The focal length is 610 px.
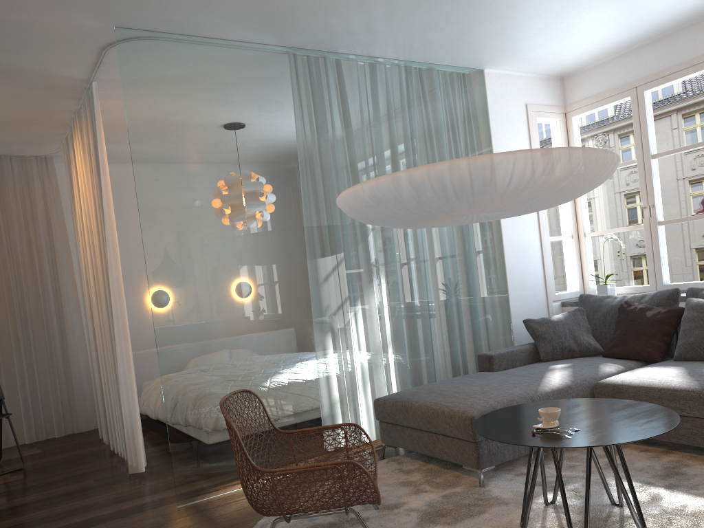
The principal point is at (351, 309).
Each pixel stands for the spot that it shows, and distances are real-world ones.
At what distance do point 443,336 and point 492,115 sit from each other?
1.89 m

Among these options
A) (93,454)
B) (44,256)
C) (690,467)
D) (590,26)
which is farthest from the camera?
(44,256)

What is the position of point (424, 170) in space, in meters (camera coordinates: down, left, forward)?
(-0.60, -0.31, 2.63)

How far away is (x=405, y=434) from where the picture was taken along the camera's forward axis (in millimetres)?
3803

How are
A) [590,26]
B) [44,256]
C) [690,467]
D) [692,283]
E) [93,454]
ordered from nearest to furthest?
1. [690,467]
2. [590,26]
3. [692,283]
4. [93,454]
5. [44,256]

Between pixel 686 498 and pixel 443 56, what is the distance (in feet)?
11.1

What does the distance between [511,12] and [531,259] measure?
2.01 m

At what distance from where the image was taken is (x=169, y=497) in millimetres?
3768

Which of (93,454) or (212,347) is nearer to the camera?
(212,347)

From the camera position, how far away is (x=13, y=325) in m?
5.70

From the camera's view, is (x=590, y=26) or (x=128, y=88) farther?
(x=590, y=26)

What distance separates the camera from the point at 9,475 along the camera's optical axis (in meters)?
4.82

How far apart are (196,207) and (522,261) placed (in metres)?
2.78

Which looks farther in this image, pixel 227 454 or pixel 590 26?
pixel 590 26

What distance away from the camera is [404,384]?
175 inches

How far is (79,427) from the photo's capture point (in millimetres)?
5976

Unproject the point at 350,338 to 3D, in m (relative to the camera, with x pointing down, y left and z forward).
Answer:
(0.20, 0.01, 4.21)

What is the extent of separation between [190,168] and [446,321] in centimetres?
218

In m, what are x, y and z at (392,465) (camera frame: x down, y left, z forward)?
(0.98, -0.25, 3.85)

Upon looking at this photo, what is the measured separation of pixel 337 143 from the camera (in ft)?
13.8

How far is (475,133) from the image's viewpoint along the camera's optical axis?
4875 millimetres

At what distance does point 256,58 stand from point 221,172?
804 millimetres

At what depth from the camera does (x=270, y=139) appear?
12.9 feet
